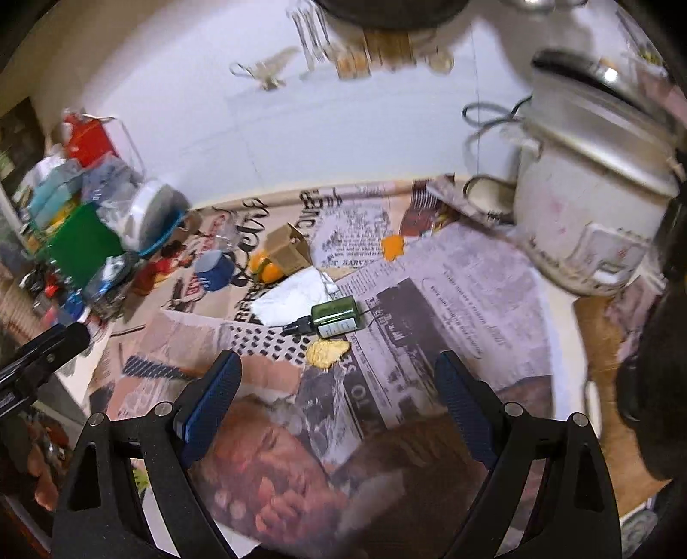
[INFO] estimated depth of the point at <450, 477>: 18.3 centimetres
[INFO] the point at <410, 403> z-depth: 24.5 centimetres
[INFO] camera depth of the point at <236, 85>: 35.5 centimetres
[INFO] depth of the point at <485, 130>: 34.0 centimetres
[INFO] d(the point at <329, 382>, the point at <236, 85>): 50.6 centimetres
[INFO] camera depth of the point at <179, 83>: 34.5 centimetres
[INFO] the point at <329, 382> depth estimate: 28.1 centimetres
